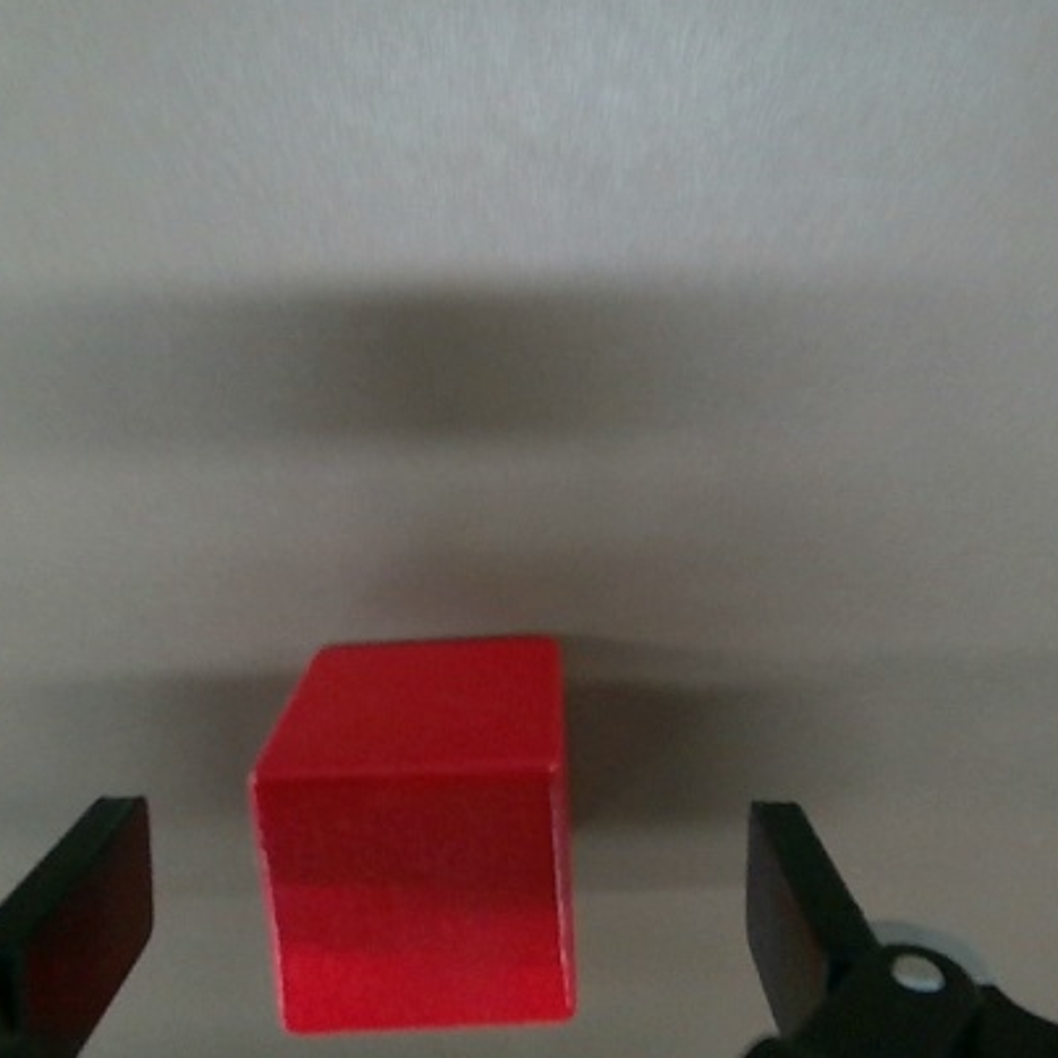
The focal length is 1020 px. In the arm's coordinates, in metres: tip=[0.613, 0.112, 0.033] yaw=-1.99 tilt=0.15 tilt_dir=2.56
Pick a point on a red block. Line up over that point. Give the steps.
Red block: pixel (417, 834)
Spot straight below the gripper: (452, 824)
Error right in the image ≈ -0.006 m
Error up in the image ≈ -0.002 m
Image right, in the arm's axes = (cos(yaw), sin(yaw)) = (cos(-1.99), sin(-1.99)) = (-0.407, -0.913)
Image up, in the arm's axes = (-sin(yaw), cos(yaw)) = (0.913, -0.407)
Move = error right * image right + error up * image up = -0.006 * (-0.407, -0.913) + (-0.002) * (0.913, -0.407) = (0.001, 0.006) m
Target = tip + move = (0.613, 0.112) + (0.001, 0.006) = (0.614, 0.118) m
Length of the move = sqrt(0.001^2 + 0.006^2) = 0.006 m
Already lined up (within 0.02 m)? 0.006 < 0.02, so yes
